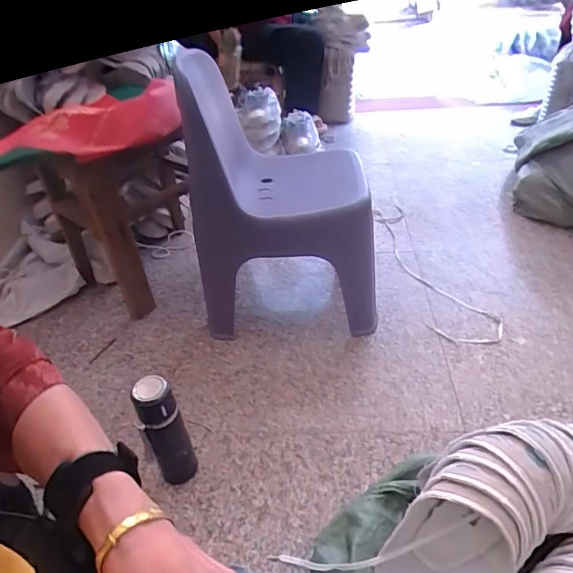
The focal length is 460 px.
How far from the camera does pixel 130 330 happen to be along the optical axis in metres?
1.140

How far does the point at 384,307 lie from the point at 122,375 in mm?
645

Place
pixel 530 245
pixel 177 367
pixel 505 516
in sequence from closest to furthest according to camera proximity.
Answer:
pixel 505 516 < pixel 177 367 < pixel 530 245

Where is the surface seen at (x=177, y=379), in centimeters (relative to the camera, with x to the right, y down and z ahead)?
(-24.1, 20.5, 102.5)

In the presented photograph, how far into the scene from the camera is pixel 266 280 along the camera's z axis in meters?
1.245

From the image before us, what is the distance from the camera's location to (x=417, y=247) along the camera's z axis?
1327 millimetres

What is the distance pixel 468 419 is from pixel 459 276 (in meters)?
0.457

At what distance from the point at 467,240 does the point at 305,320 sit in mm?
595

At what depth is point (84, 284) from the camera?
4.107ft

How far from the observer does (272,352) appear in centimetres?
107.6

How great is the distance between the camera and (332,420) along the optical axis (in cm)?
93.2

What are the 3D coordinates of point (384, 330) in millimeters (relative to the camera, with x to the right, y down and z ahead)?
(235, 105, 1113)

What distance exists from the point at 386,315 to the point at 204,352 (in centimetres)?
44.8

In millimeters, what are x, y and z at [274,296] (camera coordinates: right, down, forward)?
(-31, 27, 1222)

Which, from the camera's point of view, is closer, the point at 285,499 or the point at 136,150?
the point at 285,499

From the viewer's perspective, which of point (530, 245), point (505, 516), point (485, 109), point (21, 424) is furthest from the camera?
point (485, 109)

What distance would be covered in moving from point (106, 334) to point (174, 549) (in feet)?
3.130

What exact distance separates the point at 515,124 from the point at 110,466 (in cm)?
220.6

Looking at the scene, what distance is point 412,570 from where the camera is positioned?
691mm

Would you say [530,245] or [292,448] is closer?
[292,448]

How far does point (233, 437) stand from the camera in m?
0.909

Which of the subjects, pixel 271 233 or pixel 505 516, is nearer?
pixel 505 516

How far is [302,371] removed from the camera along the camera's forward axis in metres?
1.028
